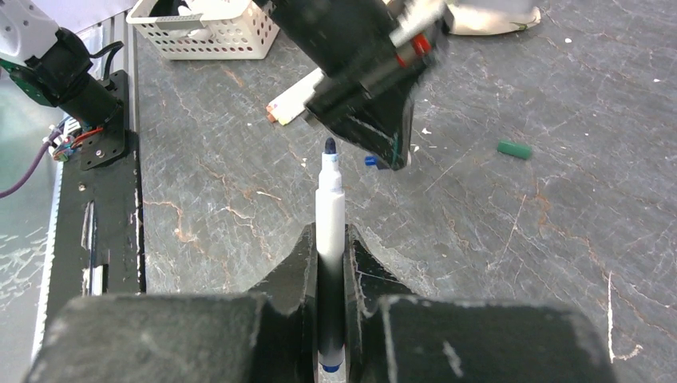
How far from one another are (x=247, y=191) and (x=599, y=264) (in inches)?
13.66

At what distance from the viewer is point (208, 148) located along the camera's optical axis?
0.451 metres

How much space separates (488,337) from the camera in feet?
0.105

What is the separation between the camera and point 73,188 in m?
0.471

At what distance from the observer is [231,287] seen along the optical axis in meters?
0.349

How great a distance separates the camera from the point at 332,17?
0.636ft

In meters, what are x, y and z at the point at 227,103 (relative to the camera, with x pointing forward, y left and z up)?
(0.486, 0.155, 0.126)

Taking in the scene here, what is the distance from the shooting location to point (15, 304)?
1.306ft

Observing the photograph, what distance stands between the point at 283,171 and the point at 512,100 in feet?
0.877

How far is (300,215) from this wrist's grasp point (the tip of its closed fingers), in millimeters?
224

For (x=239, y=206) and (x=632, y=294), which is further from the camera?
(x=239, y=206)

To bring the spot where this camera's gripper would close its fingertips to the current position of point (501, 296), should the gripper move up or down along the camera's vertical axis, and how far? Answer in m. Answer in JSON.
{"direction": "down", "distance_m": 0.070}

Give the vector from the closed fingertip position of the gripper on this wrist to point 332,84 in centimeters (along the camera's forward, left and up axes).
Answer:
(6.7, 0.1, 8.5)

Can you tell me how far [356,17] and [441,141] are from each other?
0.209m

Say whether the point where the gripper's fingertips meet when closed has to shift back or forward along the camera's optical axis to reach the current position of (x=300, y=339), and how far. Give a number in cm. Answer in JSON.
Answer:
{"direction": "back", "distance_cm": 10.0}

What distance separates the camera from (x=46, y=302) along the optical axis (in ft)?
1.277

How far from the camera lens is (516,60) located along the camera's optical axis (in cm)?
40.2

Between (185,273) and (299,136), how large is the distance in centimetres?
20.3

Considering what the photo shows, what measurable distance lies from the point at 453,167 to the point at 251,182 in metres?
0.227

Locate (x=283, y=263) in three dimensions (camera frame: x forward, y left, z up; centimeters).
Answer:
(10.0, 1.5, -2.1)

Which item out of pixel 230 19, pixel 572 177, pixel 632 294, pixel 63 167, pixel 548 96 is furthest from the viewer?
pixel 63 167

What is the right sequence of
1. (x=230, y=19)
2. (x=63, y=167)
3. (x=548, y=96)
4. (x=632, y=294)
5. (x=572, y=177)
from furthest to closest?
1. (x=63, y=167)
2. (x=230, y=19)
3. (x=548, y=96)
4. (x=572, y=177)
5. (x=632, y=294)

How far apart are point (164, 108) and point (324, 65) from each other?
39.5 cm

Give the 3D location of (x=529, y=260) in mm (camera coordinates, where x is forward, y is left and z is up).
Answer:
(295, -166, -58)

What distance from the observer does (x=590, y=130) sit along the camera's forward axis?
33.9cm

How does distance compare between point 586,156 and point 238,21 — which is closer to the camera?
point 586,156
